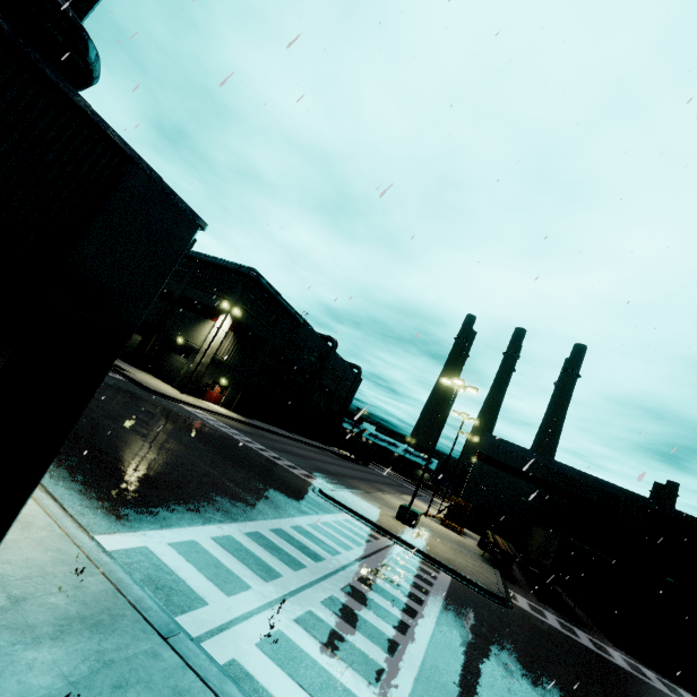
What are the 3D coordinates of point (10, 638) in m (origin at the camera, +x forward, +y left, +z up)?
(3.72, 3.56, -3.08)

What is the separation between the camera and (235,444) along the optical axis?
2368 centimetres

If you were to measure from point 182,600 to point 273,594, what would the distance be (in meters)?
2.23

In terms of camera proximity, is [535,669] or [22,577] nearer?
[22,577]

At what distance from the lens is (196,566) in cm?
729

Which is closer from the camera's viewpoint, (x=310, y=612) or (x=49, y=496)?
(x=49, y=496)

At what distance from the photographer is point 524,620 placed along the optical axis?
15.5m

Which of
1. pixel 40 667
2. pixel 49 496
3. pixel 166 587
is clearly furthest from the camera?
pixel 49 496

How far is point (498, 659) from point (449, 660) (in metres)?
2.63

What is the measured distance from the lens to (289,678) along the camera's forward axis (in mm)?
5513

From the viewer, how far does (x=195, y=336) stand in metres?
38.3

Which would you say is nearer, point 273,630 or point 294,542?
point 273,630

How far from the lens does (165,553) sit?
7187mm

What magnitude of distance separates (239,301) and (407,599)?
3283 cm

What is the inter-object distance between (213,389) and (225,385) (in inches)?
63.9

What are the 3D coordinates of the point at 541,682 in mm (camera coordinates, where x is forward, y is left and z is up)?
(9970, -5306, -9272)

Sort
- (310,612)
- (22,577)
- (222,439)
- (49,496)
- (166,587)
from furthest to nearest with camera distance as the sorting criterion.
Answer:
(222,439) > (310,612) > (49,496) > (166,587) > (22,577)

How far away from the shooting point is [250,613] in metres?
6.62

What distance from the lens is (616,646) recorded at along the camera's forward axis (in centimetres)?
1912

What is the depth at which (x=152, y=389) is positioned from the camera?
27.7 meters

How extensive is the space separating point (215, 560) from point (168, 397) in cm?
2392

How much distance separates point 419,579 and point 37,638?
1305cm

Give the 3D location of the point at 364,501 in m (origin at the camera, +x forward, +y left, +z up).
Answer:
(24.29, -1.07, -10.46)
